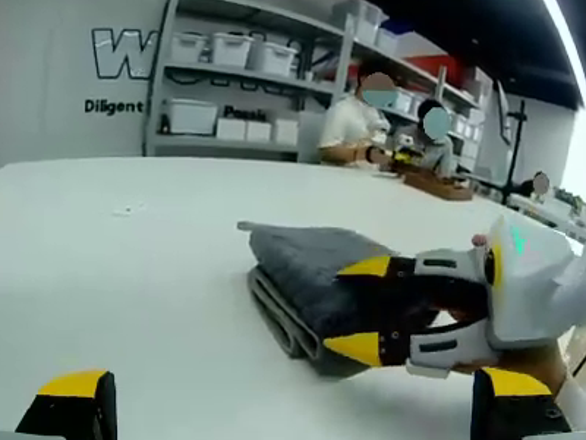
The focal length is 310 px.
Point (475, 332) further away than point (369, 377)? Answer yes or no.
Answer:
no
Out of point (339, 323) and point (68, 52), which one is the farther away?
Answer:
point (68, 52)
What is the true 3D distance from point (95, 251) to point (142, 231)?
Answer:
about 9.9cm
I'd like the distance from the camera to point (142, 231).
Answer:
about 45.1cm
what is distance between point (475, 332) and point (305, 415)
Answer:
about 13.6cm
So how far away from us is point (95, 251) in this picture?
Answer:
about 36.0cm
Estimate the true distance between point (369, 377) and point (68, 52).
Answer:
about 292.0cm
